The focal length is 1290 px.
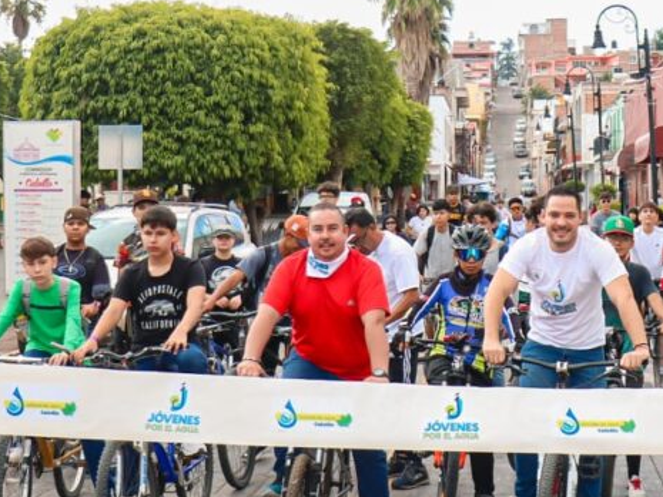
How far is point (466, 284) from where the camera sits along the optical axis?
28.4ft

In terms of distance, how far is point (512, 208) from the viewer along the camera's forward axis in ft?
66.9

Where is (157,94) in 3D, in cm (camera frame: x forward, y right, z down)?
(3233, -426, -379)

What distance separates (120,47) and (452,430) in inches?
1083

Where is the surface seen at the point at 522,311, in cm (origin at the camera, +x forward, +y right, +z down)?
(933, 139, 46)

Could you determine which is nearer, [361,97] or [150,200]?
[150,200]

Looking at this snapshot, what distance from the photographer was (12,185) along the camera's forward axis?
698 inches

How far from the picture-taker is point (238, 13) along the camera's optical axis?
34245mm

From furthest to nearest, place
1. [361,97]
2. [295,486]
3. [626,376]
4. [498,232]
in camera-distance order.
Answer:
[361,97] > [498,232] > [626,376] > [295,486]

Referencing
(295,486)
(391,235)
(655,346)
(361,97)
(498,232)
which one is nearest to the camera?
(295,486)

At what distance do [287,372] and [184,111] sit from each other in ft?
86.3

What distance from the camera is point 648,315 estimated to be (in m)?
9.58

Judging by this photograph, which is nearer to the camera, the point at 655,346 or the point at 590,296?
the point at 590,296

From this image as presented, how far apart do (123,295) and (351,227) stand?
206 centimetres

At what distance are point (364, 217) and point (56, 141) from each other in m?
9.78

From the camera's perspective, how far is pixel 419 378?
13.7 meters

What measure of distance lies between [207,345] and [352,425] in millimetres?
2952

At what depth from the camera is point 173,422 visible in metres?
6.44

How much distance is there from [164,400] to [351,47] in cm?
4280

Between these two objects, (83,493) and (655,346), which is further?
(655,346)

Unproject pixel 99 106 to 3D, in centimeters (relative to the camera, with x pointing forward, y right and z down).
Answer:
(3244, -570, -351)

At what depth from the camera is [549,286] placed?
6.42m

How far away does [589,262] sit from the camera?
20.9 ft
